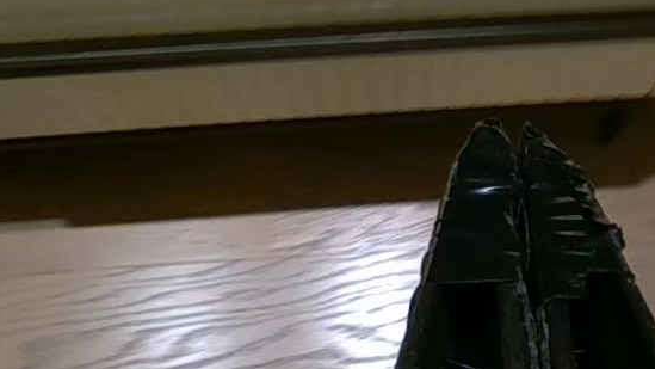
spatial distance pixel (591, 134) to pixel (8, 40) (cm) = 51.5
nearest to cam (pixel (171, 328)|pixel (100, 34)) = pixel (100, 34)
dist pixel (234, 54) to pixel (100, 34) (cm) = 8.0
range to pixel (234, 54) (cm) = 50.4
3D distance between pixel (393, 82) and pixel (171, 328) (cm) = 32.5
distance camera to pixel (179, 7) (cm) = 47.1
measured depth of pixel (393, 82) (cm) = 57.5
pixel (8, 40) camera depth (cm) = 50.1
